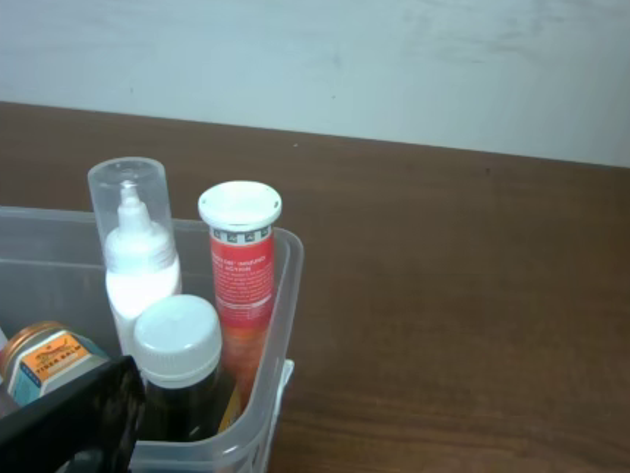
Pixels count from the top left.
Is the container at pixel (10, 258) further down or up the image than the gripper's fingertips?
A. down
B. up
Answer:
B
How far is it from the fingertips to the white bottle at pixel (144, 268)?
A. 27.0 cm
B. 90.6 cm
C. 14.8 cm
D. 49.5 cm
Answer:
C
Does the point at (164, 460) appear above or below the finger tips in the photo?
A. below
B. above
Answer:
A
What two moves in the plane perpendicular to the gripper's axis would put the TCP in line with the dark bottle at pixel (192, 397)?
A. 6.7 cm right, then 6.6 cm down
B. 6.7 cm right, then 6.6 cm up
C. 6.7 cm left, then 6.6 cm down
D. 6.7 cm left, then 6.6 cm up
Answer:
C
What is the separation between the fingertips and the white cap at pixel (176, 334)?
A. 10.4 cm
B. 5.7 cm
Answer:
A
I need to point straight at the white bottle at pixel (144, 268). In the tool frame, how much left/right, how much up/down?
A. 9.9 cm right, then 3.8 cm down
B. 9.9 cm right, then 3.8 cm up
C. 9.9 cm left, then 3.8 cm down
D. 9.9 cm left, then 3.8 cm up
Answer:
C
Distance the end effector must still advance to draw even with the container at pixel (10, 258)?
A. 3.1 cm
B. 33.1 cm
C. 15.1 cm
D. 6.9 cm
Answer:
C
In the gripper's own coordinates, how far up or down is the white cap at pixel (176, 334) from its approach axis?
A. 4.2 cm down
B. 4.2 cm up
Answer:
A
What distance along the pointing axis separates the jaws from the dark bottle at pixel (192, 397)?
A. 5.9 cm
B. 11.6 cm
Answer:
A
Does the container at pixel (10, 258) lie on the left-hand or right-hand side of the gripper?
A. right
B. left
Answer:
B
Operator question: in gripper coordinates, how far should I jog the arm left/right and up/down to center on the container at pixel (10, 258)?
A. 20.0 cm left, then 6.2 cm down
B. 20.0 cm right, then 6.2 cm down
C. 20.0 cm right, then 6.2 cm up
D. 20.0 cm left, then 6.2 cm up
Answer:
A
